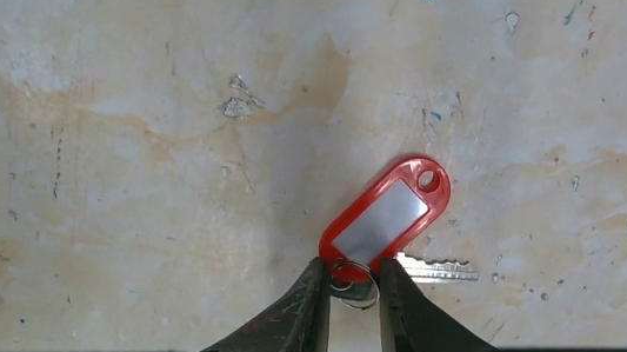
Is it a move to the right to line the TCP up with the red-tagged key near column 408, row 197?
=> Yes.
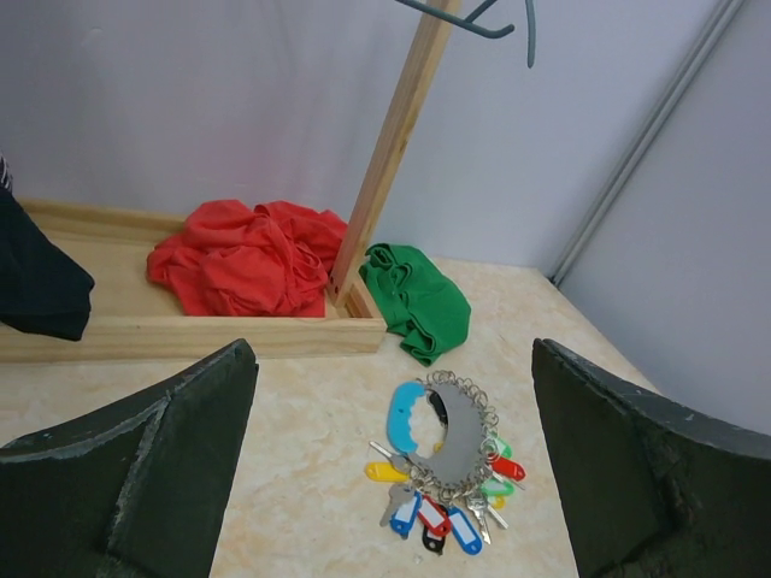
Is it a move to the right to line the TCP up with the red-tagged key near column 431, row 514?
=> Yes.
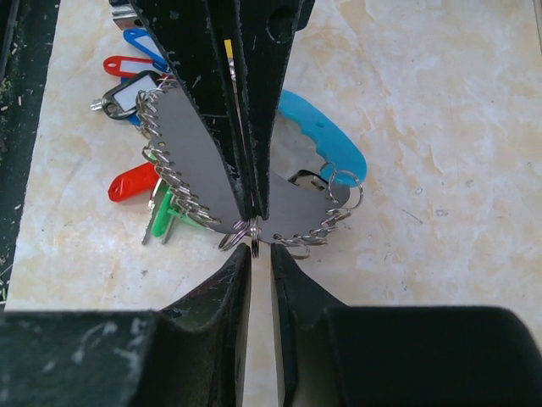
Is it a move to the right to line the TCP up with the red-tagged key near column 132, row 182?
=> No.
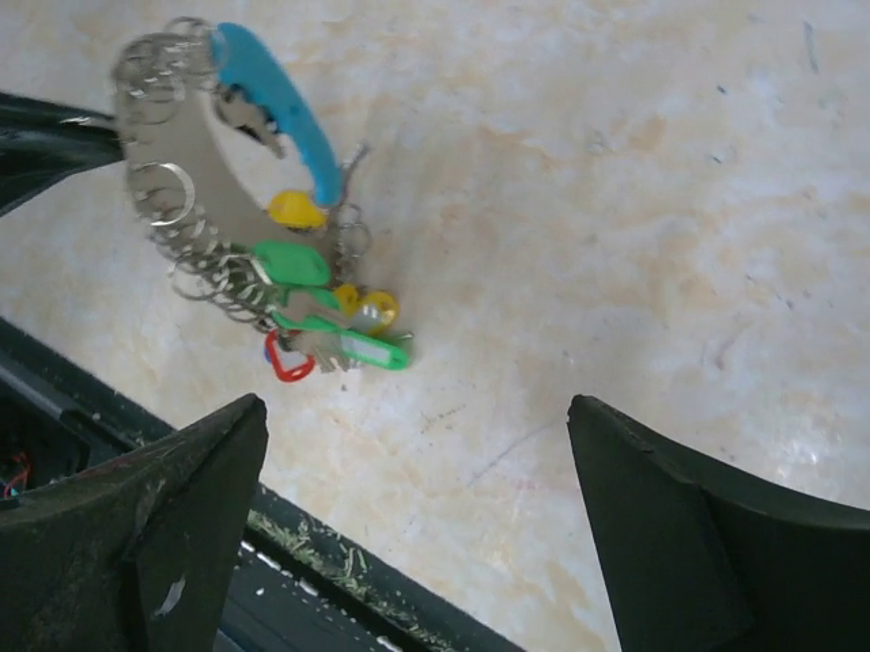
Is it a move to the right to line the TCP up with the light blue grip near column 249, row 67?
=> No.
